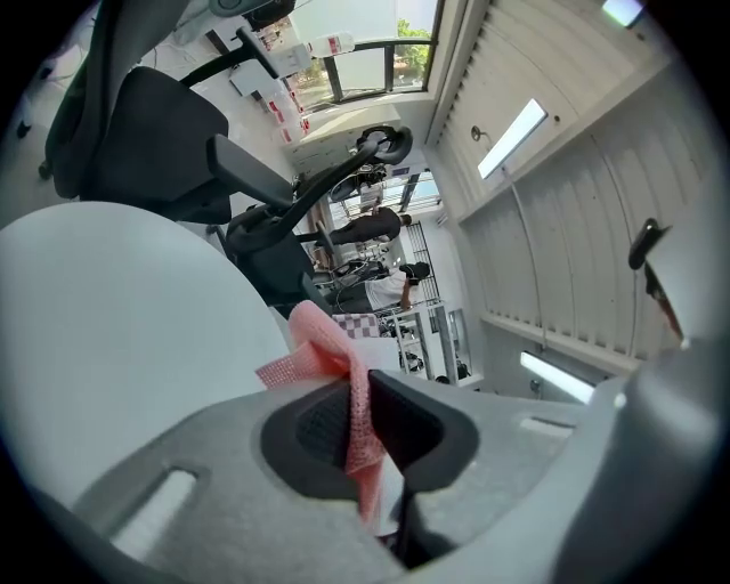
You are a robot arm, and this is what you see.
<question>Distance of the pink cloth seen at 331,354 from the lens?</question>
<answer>0.3 feet</answer>
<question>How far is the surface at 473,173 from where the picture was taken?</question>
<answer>8.3 feet</answer>
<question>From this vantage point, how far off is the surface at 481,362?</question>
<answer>10.2 feet</answer>
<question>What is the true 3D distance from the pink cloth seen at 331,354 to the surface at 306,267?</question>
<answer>3.5 feet</answer>
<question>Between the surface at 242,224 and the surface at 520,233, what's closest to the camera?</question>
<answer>The surface at 242,224</answer>
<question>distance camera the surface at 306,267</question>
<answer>3.6 feet</answer>
